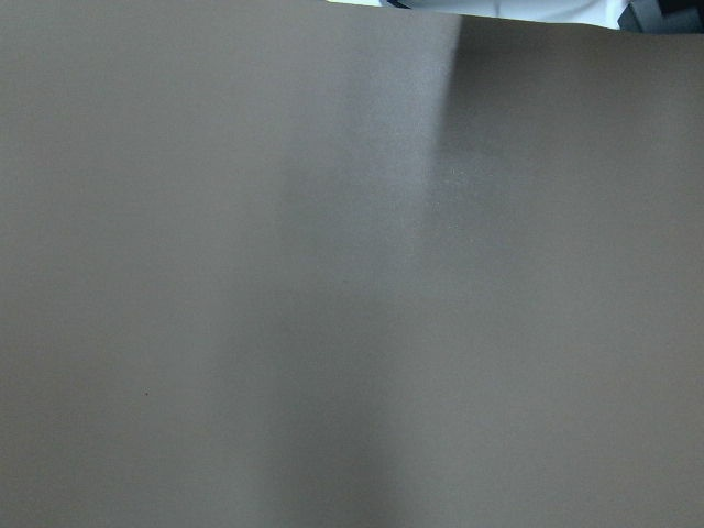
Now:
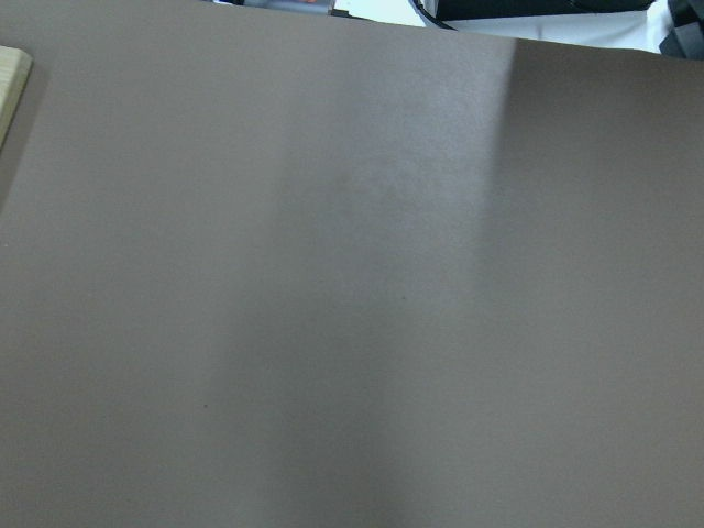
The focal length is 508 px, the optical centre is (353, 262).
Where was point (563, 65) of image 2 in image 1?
[510, 41]
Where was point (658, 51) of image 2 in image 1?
[616, 26]
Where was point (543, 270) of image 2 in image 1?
[489, 250]
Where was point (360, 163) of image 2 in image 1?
[304, 146]
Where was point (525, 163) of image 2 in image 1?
[471, 142]
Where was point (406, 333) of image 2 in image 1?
[350, 317]
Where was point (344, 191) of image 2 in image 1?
[289, 175]
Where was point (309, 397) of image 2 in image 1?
[254, 382]
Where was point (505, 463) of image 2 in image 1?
[449, 445]
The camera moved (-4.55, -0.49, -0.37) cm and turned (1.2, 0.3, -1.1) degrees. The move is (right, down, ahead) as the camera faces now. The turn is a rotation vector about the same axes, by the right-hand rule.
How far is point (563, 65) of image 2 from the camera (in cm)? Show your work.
In image 1: (510, 41)
Lens distortion: small
Corrected for the turn = (510, 41) rotated by (-1.2, -0.3, 1.1) degrees = (510, 57)
Disparity in x = 510 - 563 = -53 px
Pixels from centre = 510 - 353 = 157 px
Depth = (focal length * move right - pixels from centre * move ahead) / disparity = (508 * (-4.55) - 157 * (-0.37)) / (-53) = (-2311.4 - (-58.09)) / (-53) = -2253.31 / (-53) = 42.5 cm
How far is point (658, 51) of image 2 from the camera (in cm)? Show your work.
In image 1: (616, 26)
Lens distortion: small
Corrected for the turn = (616, 26) rotated by (-1.2, -0.3, 1.1) degrees = (615, 44)
Disparity in x = 615 - 658 = -43 px
Pixels from centre = 615 - 353 = 262 px
Depth = (focal length * move right - pixels from centre * move ahead) / disparity = (508 * (-4.55) - 262 * (-0.37)) / (-43) = (-2311.4 - (-96.94)) / (-43) = -2214.46 / (-43) = 51.5 cm
